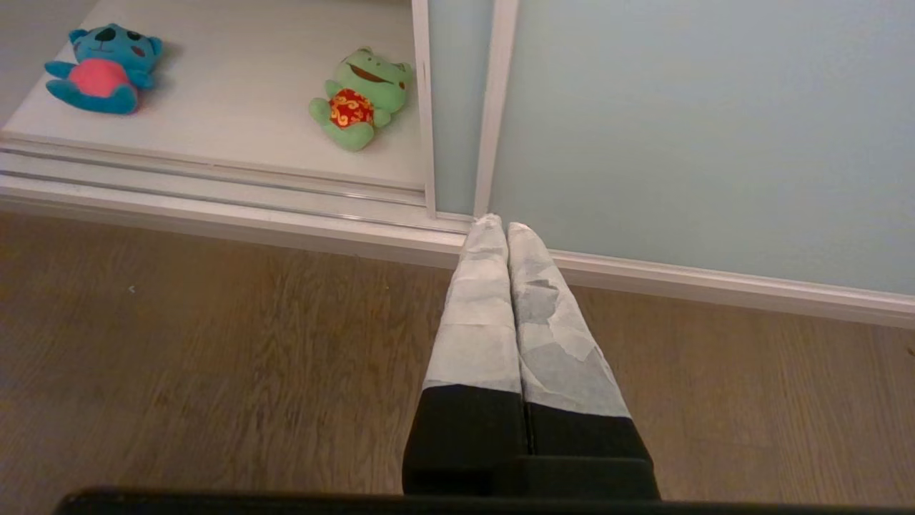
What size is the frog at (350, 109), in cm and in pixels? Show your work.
Physical size ≈ 15.8 cm
Edges: (329, 136), (389, 61)
Size in the image = sqrt((389 - 329)^2 + (136 - 61)^2) = 96 px
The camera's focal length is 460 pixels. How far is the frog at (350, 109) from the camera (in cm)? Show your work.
Distance from the camera = focal length * physical size / size in the image = 460 * 15.8 / 96 = 75.7 cm
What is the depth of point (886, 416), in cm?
70.4
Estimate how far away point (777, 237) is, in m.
0.594
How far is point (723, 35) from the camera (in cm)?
36.7
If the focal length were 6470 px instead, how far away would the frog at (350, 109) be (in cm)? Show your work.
Distance from the camera = focal length * physical size / size in the image = 6470 * 15.8 / 96 = 1064.9 cm
